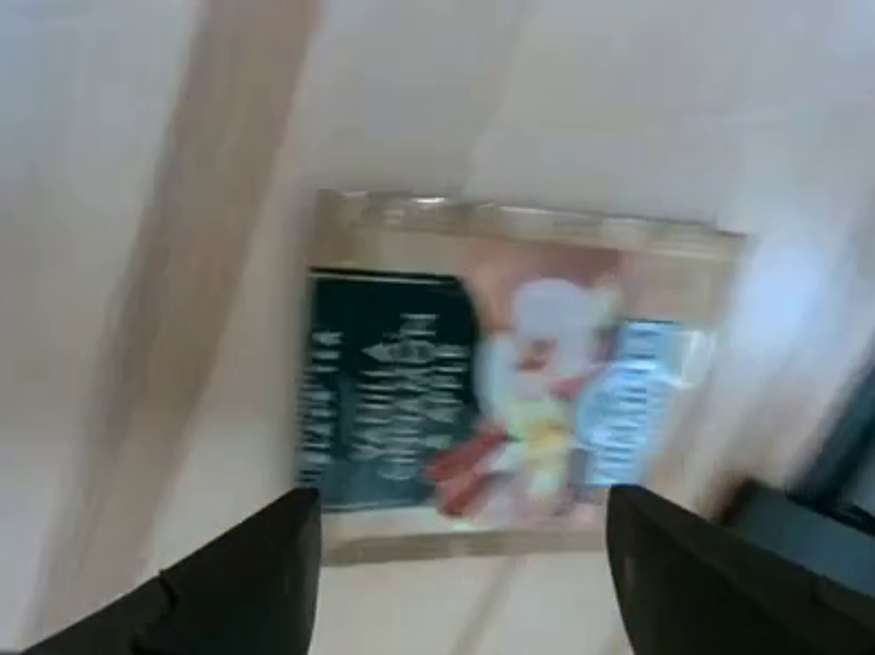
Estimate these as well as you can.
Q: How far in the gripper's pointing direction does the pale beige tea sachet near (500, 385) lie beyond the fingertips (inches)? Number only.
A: 1.0
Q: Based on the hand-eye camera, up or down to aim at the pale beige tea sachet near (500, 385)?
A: up
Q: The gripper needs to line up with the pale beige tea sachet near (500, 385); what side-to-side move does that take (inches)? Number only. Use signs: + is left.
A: -0.3
